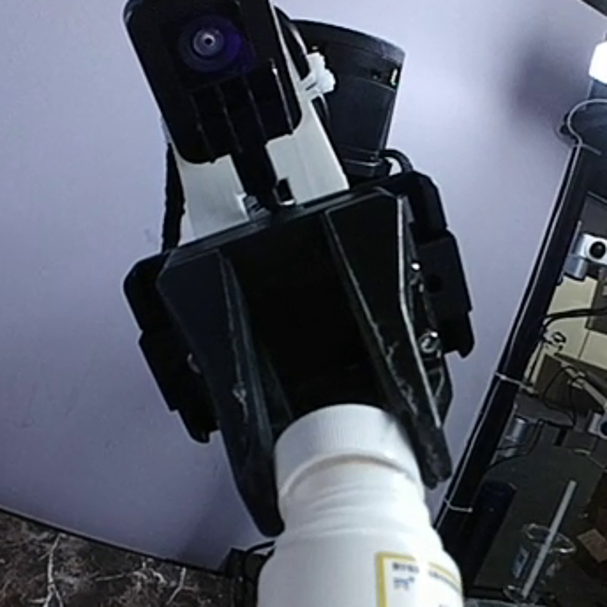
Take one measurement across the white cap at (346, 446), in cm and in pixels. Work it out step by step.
Physical size ≈ 2.4 cm
Edge pixels: (275, 454), (407, 440)
Size in pixels = √((407 − 275)² + (454 − 440)²) = 133 px
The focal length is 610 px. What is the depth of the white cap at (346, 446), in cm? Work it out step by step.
Depth = focal length × physical size ÷ size in pixels = 610 × 2.4 ÷ 133 = 11.0 cm
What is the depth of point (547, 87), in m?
0.778
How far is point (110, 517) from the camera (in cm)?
77.0
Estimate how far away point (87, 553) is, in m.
0.664
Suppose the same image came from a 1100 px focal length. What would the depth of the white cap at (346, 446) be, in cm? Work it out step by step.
Depth = focal length × physical size ÷ size in pixels = 1100 × 2.4 ÷ 133 = 19.8 cm
